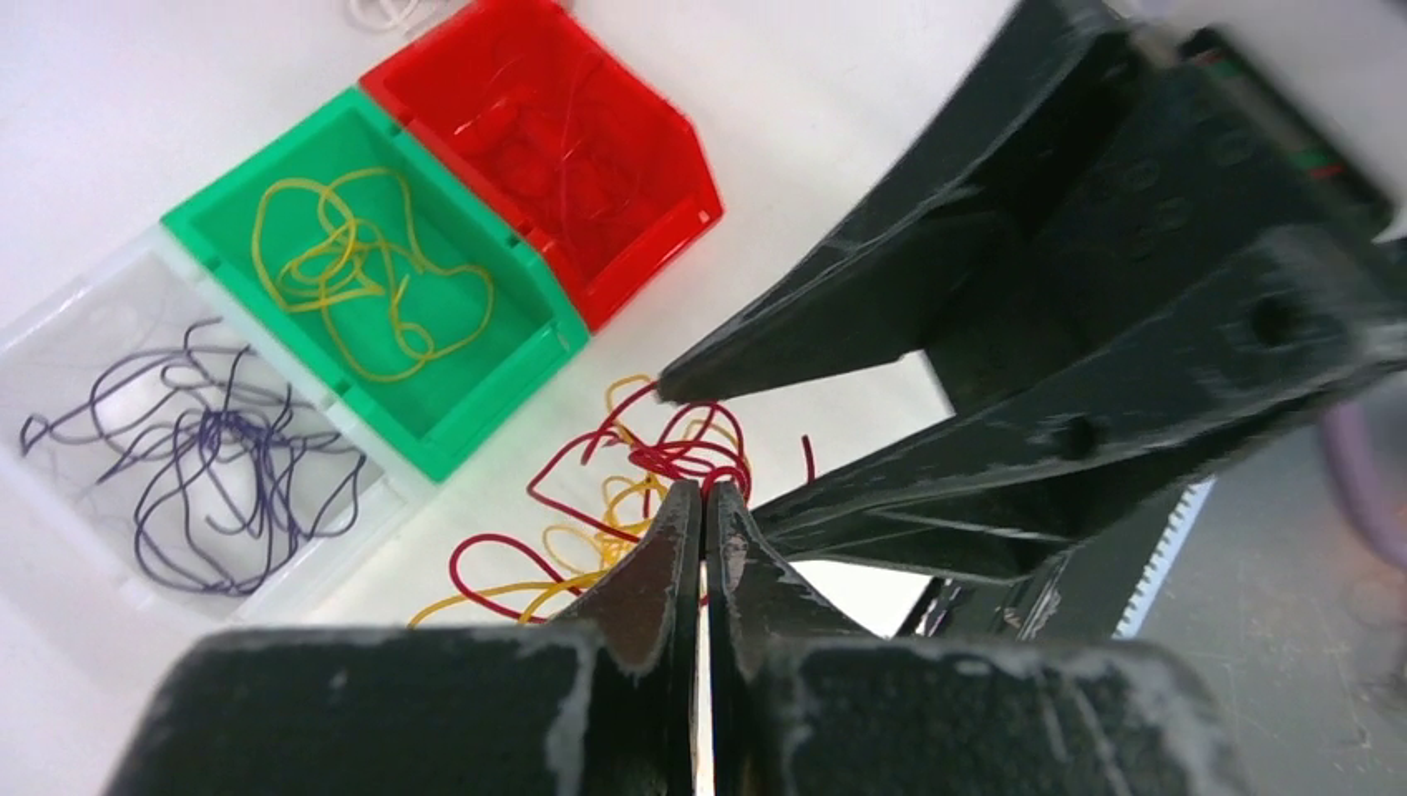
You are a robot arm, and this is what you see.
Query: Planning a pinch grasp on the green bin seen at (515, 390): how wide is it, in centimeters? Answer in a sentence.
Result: To fit around the green bin seen at (515, 390), the fingers should spread 11.9 centimeters.
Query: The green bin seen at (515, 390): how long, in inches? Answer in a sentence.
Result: Along its longest axis, the green bin seen at (515, 390) measures 7.2 inches.
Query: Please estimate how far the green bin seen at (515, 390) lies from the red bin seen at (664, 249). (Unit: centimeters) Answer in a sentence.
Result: The red bin seen at (664, 249) lies at a distance from the green bin seen at (515, 390) of about 12.4 centimeters.
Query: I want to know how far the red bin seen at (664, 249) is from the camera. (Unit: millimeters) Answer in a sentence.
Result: In this image, the depth of the red bin seen at (664, 249) is roughly 438 millimeters.
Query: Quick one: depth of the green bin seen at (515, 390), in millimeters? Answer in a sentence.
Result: The distance between the lens and the green bin seen at (515, 390) is 401 millimeters.
